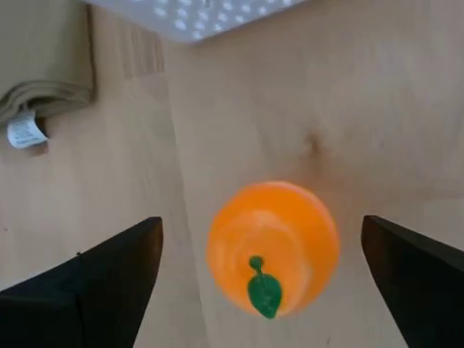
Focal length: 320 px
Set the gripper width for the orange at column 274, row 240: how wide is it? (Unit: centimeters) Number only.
5.0
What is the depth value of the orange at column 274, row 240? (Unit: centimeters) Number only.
10.4
